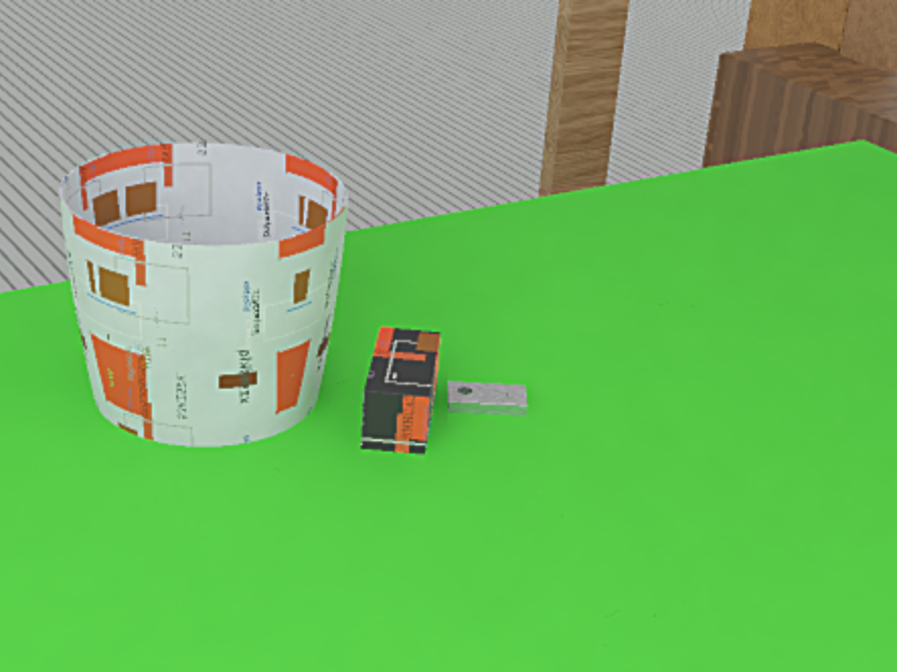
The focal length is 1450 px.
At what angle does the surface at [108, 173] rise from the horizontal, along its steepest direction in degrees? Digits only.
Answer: 88
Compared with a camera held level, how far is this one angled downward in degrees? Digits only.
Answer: 27
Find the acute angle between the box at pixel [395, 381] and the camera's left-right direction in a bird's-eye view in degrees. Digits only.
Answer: 86
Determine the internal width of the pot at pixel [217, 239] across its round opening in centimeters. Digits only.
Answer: 19.5
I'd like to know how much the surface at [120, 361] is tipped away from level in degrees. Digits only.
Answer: 83
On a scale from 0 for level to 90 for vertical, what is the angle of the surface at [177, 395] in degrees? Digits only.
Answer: 82
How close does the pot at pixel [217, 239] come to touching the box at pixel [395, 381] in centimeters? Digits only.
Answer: 3.4
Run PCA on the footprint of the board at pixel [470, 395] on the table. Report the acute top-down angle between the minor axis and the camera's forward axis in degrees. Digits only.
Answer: 1
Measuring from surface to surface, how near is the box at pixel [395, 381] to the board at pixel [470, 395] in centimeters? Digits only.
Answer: 0.9
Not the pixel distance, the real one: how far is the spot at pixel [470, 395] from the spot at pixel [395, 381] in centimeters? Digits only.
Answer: 8.9
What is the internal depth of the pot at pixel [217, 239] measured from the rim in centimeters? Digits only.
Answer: 15.9
